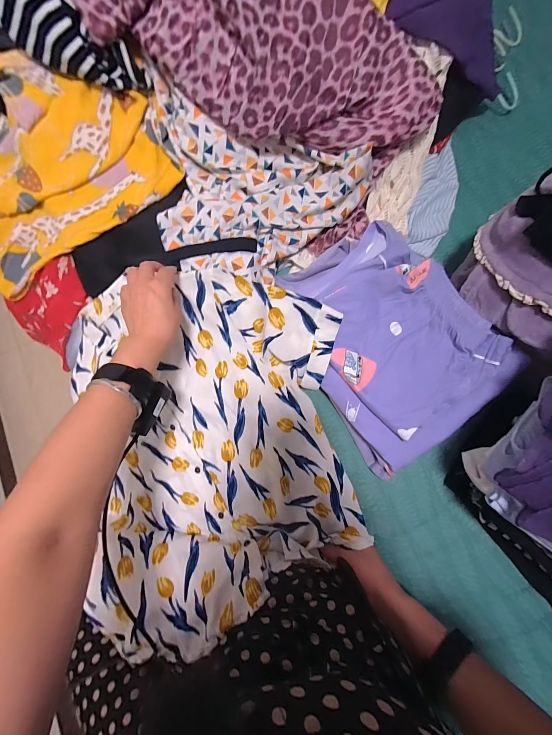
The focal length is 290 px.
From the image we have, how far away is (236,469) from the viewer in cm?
47.3

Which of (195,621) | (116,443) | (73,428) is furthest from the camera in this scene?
(195,621)

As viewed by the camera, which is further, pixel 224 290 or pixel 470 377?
pixel 224 290

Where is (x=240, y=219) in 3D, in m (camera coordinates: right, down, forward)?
(-0.056, -0.235, 0.468)

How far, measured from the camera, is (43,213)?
1.691ft

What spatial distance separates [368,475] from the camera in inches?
18.19

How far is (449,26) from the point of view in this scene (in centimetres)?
43.7

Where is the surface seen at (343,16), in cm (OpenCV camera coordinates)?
(9.1, -47.3, 39.6)

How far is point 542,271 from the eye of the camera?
34.6 centimetres

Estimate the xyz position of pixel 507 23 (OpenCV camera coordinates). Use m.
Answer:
(0.439, -0.652, 0.556)

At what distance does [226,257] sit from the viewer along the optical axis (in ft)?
1.553

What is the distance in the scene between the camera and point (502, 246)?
14.90 inches

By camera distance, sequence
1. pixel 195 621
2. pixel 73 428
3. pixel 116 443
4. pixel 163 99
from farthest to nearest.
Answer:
pixel 163 99, pixel 195 621, pixel 116 443, pixel 73 428

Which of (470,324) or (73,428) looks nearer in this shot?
(73,428)

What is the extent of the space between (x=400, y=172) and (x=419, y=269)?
0.223m

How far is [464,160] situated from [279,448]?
674mm

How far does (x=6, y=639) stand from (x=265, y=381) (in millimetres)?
373

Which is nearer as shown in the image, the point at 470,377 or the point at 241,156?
the point at 470,377

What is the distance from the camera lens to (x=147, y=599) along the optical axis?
0.404m

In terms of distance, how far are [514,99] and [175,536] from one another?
1.050 meters

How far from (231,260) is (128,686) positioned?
64.9 cm

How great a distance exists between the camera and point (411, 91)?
0.433 m

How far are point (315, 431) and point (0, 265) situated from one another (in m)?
0.636
